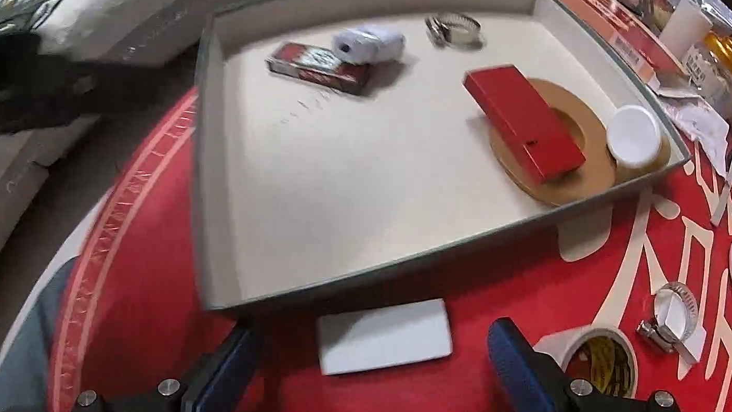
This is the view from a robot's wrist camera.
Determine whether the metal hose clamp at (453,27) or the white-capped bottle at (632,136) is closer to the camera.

white-capped bottle

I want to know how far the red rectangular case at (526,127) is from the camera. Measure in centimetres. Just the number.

13.0

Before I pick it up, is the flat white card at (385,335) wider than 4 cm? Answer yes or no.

No

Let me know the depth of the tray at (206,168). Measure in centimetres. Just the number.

12.5

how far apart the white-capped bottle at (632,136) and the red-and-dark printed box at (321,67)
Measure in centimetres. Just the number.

17.7

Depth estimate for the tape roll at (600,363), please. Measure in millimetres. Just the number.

110

